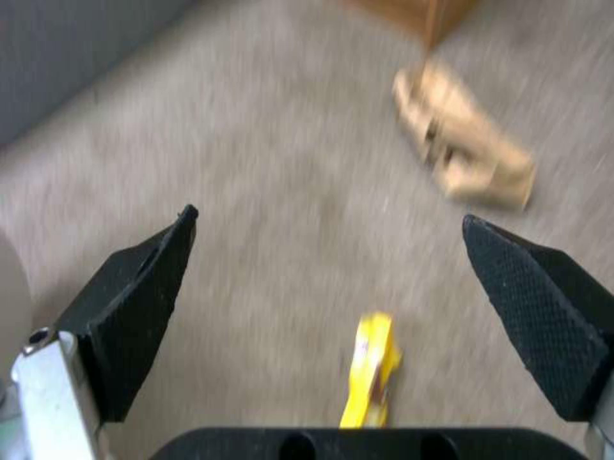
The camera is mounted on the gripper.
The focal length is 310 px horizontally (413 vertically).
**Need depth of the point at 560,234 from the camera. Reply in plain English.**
Its depth is about 347 mm.

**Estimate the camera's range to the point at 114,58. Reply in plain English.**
Around 577 mm.

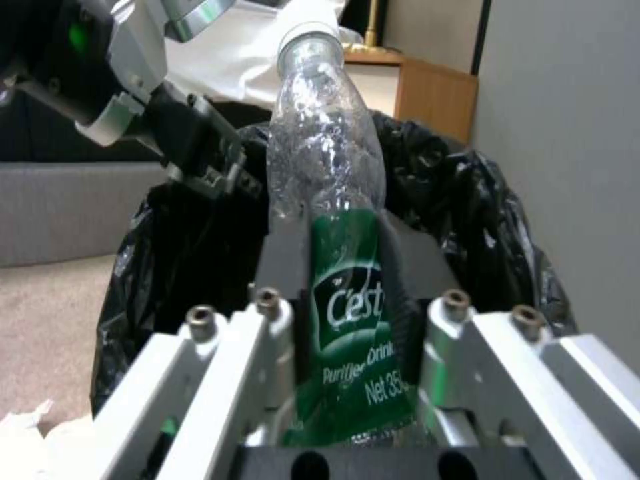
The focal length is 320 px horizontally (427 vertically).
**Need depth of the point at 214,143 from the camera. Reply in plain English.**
Its depth is about 208 mm.

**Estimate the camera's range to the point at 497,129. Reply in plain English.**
Around 838 mm.

